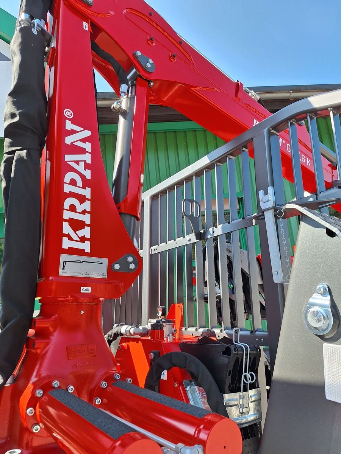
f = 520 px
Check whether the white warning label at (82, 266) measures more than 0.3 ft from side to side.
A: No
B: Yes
B
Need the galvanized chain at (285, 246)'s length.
1 ft
